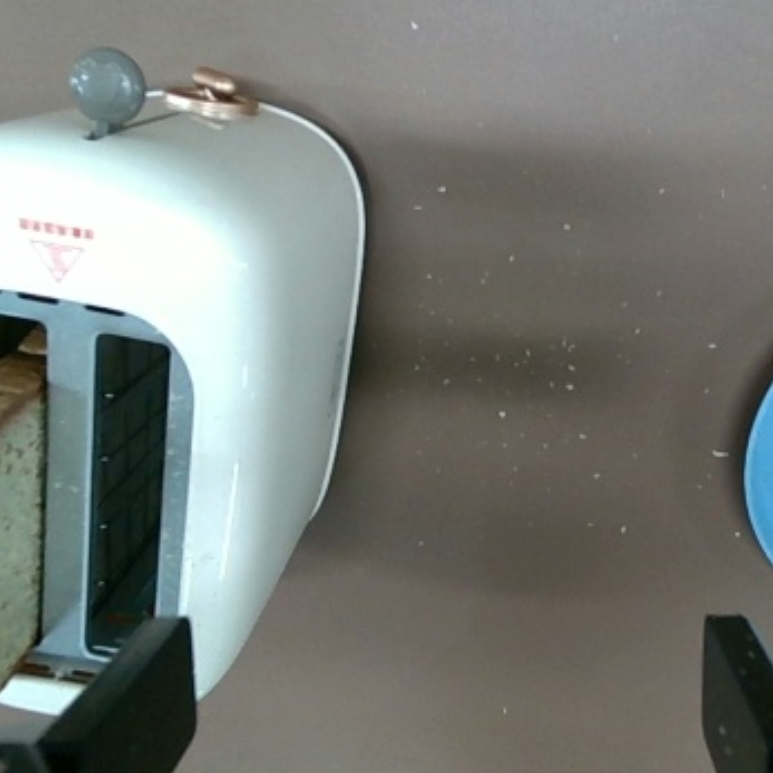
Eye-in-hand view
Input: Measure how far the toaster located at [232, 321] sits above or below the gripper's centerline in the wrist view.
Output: 1.9 inches up
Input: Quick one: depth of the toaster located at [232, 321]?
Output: around 10.9 inches
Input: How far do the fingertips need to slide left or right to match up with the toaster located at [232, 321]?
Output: 3.1 inches to the left
